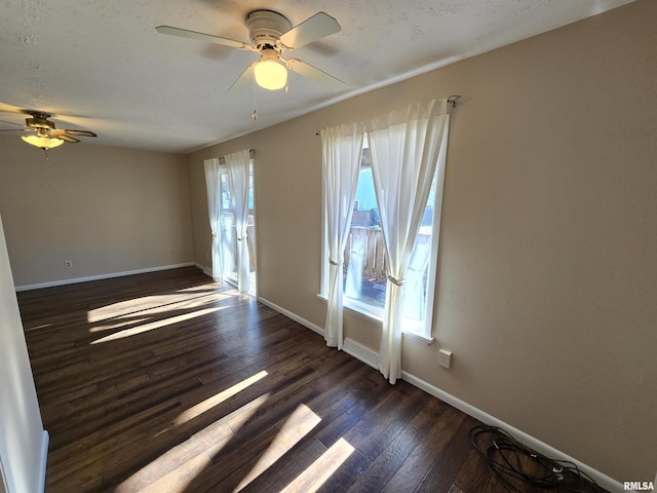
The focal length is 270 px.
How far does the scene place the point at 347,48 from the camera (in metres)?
1.66

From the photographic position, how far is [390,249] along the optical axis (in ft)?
7.24

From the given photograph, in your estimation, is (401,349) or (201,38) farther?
(401,349)

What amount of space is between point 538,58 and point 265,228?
10.4 ft

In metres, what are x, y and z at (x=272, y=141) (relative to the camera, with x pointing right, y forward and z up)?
(-0.72, 3.40, 1.35)

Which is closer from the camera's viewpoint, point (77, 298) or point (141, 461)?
point (141, 461)

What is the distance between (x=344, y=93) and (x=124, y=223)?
504 centimetres

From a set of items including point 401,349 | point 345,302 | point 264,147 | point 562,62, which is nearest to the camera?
point 562,62

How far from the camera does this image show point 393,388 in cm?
222

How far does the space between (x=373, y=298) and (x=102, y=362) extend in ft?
8.77

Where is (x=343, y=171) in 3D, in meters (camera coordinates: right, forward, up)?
(0.14, 2.54, 0.72)

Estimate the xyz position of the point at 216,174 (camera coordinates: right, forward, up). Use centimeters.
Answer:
(-196, 462, 126)

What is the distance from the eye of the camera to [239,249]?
167 inches

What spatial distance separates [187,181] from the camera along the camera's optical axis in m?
5.84

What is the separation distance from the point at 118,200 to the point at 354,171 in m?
4.95

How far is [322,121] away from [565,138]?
2.00m

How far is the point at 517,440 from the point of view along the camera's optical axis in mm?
1728

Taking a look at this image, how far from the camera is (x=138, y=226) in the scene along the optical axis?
532 cm

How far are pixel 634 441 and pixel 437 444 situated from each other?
983 millimetres

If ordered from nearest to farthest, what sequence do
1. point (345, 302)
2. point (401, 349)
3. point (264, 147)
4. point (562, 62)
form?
point (562, 62) → point (401, 349) → point (345, 302) → point (264, 147)

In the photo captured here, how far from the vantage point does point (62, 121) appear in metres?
3.17

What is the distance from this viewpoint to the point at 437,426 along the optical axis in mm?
1849
